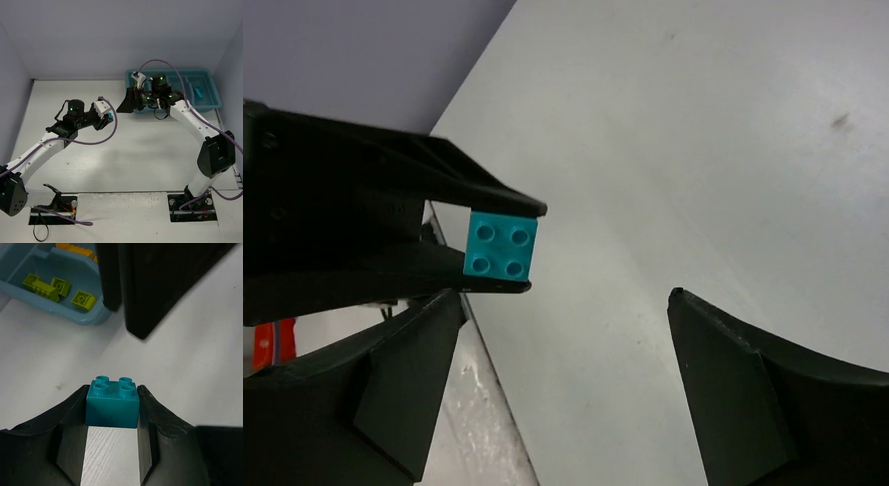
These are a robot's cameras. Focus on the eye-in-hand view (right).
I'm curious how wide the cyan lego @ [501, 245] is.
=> 3 centimetres
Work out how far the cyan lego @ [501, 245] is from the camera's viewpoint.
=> 19 centimetres
